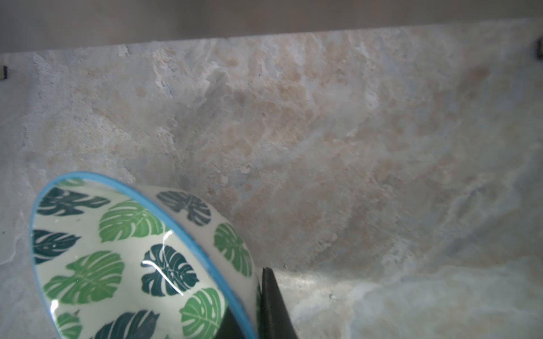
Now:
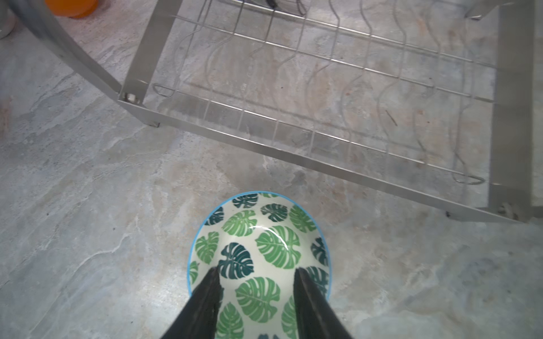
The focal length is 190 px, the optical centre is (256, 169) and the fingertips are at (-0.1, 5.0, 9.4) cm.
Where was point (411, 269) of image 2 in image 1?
[455, 190]
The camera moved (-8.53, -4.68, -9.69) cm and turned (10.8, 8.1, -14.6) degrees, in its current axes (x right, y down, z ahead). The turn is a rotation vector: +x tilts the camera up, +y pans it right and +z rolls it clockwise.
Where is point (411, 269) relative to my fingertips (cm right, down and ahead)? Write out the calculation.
In image 1: (455, 190)
Lens distortion: small
With the camera's turn undone = (455, 190) rotated by (-10.8, -8.1, 14.6) degrees = (401, 266)
Parallax in x = 401 − 411 = -10 px
Pixels from centre = 401 − 256 = 145 px
Depth = (focal length × move right − pixels from centre × move ahead) ÷ parallax = (190 × (-8.53) − 145 × (-9.69)) ÷ (-10) = (-1620.7 − (-1405.05)) ÷ (-10) = -215.65 ÷ (-10) = 21.6 cm
Right of the camera ≈ 17.6 cm
Down from the camera ≈ 10.7 cm
From the fingertips = (right, down, depth) − fingertips = (17.6, 10.7, 21.6) − (-0.1, 5.0, 9.4) = (17.7, 5.7, 12.2) cm
Would closing now pinch that exact spot? no
